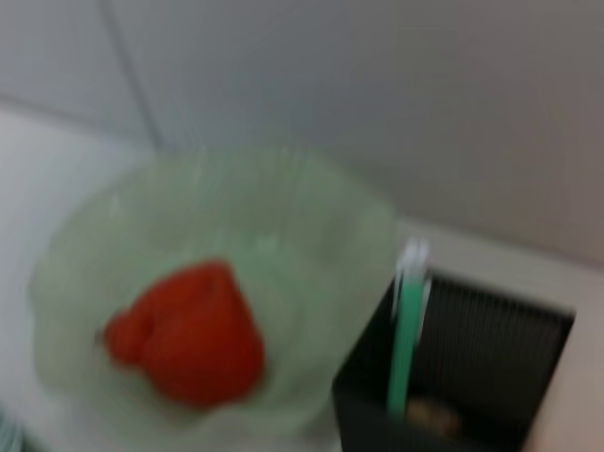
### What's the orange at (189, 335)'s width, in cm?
6.8 cm

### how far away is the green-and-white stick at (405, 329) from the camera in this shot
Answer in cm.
29.4 cm

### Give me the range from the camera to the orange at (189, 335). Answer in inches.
13.8 in

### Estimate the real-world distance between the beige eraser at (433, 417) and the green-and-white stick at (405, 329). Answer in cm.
8.3 cm

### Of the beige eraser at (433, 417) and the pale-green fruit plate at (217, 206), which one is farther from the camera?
the pale-green fruit plate

